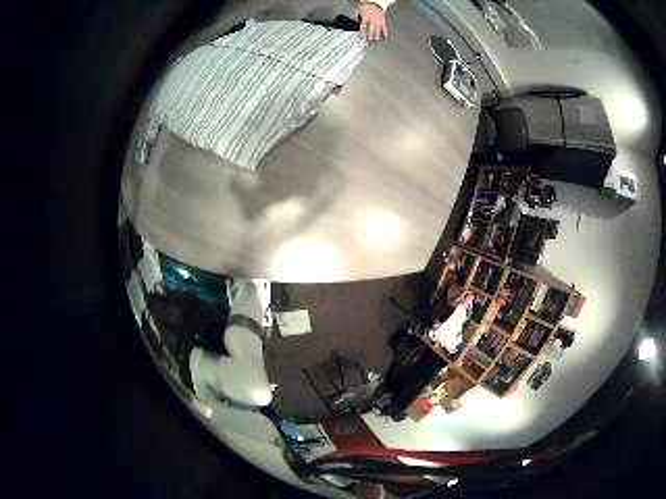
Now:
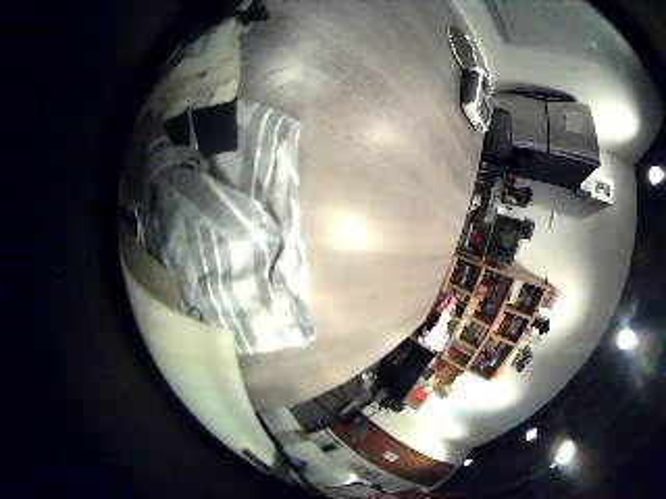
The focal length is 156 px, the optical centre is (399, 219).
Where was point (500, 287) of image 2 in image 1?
[523, 292]
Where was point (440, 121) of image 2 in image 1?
[420, 92]
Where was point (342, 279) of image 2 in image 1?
[346, 154]
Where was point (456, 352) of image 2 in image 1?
[470, 362]
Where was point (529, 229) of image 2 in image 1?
[554, 227]
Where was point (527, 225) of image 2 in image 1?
[552, 224]
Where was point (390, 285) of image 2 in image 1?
[380, 184]
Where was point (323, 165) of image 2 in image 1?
[347, 97]
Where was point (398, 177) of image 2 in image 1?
[387, 113]
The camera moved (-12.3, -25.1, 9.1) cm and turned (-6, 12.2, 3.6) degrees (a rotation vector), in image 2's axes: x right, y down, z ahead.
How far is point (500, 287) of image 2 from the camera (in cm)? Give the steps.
Match in image 1: (523, 292)
Lens distortion: too large to triangulate
Depth: about 163.3 cm
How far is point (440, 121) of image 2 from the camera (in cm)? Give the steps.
Match in image 1: (420, 92)
Lens distortion: too large to triangulate
Depth: about 27.1 cm
